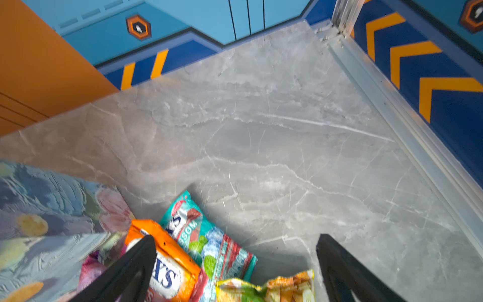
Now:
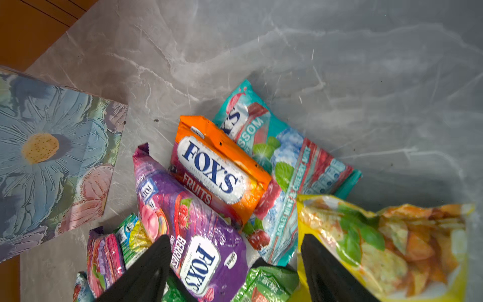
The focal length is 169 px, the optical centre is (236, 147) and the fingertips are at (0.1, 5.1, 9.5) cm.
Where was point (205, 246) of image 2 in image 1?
out of view
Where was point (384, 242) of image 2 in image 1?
out of view
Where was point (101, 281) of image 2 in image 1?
out of view
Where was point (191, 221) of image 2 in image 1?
out of view
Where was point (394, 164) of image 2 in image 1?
[278, 247]
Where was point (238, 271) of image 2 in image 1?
out of view
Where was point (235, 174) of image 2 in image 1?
[174, 269]
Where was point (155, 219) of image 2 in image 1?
out of view
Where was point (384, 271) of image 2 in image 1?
out of view
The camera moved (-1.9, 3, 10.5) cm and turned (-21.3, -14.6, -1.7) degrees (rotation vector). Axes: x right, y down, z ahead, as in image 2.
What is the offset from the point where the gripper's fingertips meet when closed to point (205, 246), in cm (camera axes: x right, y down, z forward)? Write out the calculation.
Same point in image 1: out of view, so can't triangulate
Estimated depth ≈ 16.2 cm
Right of the camera ≈ -2.9 cm
Down from the camera ≈ 8.9 cm
From the fingertips = (right, down, depth) - fingertips = (-2.9, 8.9, 16.2) - (0.1, 5.1, 9.5) = (-3.0, 3.8, 6.7) cm
Would closing now pinch that exact spot? no
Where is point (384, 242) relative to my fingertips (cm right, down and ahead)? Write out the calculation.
Same point in image 1: out of view, so can't triangulate
Estimated depth ≈ 11.5 cm
Right of the camera ≈ 10.1 cm
Down from the camera ≈ 6.1 cm
From the fingertips = (right, down, depth) - fingertips = (10.1, 6.1, 11.5) - (0.1, 5.1, 9.5) = (10.0, 1.0, 2.0) cm
Would closing now pinch that exact spot? no
